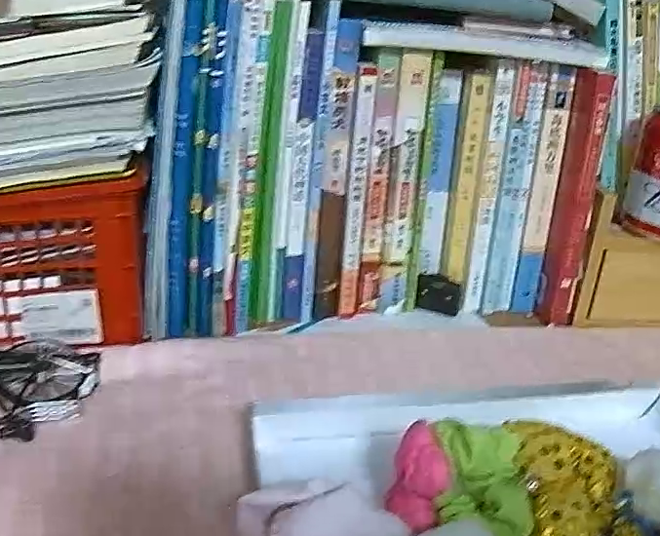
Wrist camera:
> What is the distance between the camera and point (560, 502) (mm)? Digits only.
346
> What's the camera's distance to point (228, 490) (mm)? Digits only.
400
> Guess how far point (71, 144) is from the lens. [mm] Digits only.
451
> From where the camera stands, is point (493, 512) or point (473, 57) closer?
point (493, 512)
